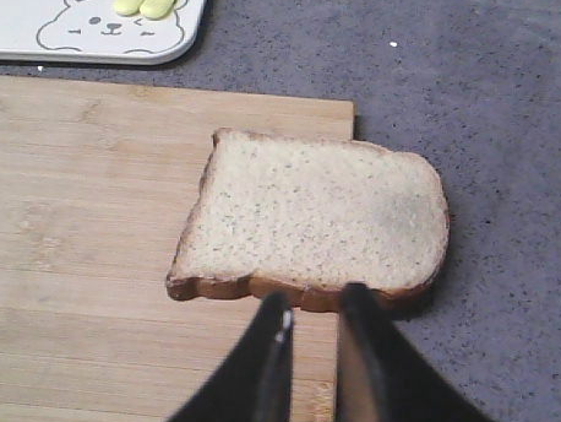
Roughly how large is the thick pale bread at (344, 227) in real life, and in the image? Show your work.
True size ≈ 13.6 cm
Edges: (191, 213), (447, 237)
Size in the image = sqrt((447 - 191)^2 + (237 - 213)^2) = 257 px
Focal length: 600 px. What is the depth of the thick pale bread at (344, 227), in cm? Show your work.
Depth = focal length * true size / size in the image = 600 * 13.6 / 257 = 31.8 cm
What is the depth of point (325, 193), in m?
0.334
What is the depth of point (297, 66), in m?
0.461
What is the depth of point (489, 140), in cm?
41.1
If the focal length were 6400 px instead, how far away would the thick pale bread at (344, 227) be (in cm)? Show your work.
Depth = focal length * true size / size in the image = 6400 * 13.6 / 257 = 338.7 cm
